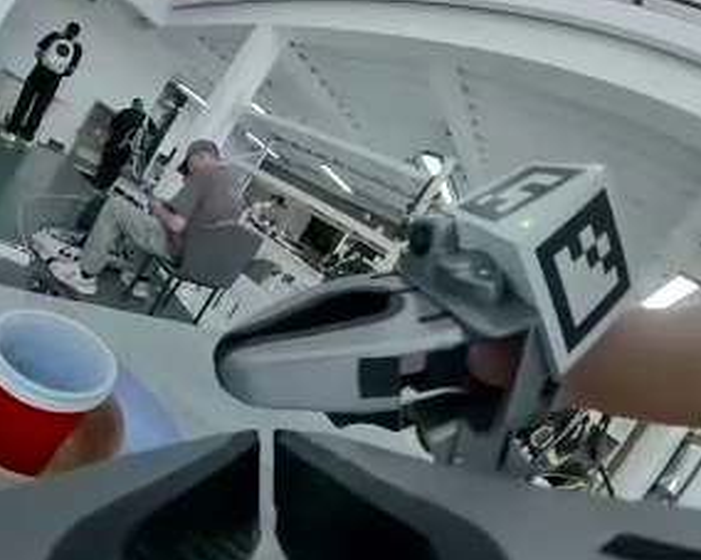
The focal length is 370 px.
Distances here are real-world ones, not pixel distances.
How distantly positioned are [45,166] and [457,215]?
482.8cm

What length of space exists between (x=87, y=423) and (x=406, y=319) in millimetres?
224

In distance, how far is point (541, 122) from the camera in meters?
2.695

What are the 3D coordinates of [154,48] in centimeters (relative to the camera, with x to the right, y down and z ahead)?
(-273.3, -340.2, 429.8)

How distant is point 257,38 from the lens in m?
2.848

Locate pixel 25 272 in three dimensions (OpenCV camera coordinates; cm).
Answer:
(-167.9, -0.8, 149.1)

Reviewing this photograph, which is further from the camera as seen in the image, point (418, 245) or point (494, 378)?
point (418, 245)

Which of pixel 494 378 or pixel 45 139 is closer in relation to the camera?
pixel 494 378

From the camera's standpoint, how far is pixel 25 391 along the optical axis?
0.425 ft

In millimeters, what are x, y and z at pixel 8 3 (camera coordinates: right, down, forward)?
(-2647, -2250, 1715)

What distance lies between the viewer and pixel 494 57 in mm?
1963

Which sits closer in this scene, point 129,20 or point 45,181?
point 45,181

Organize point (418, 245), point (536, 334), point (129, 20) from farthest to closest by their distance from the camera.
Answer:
point (129, 20)
point (418, 245)
point (536, 334)

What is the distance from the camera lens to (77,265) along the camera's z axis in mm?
1748

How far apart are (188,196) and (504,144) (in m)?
2.864

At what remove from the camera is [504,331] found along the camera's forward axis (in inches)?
5.71

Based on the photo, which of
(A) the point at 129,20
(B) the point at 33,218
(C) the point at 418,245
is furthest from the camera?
(A) the point at 129,20

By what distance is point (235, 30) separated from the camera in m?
3.294

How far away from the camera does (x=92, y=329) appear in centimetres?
35.9

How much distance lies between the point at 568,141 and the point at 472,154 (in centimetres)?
101.1

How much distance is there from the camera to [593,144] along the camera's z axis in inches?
100.47

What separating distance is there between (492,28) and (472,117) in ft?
3.998

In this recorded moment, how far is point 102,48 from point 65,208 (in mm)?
2969
